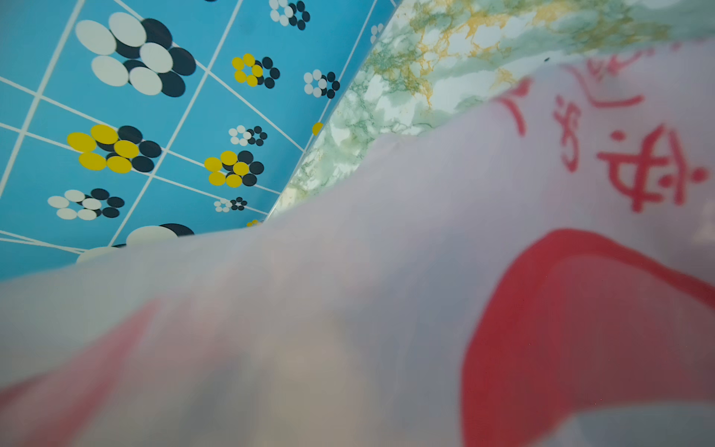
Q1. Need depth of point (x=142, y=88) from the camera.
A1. 370 millimetres.

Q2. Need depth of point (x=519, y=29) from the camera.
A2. 256 millimetres.

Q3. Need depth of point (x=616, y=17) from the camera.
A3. 202 millimetres.

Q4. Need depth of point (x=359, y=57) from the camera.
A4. 501 millimetres.

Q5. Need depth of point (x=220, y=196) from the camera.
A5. 510 millimetres.

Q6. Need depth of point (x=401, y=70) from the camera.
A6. 359 millimetres.

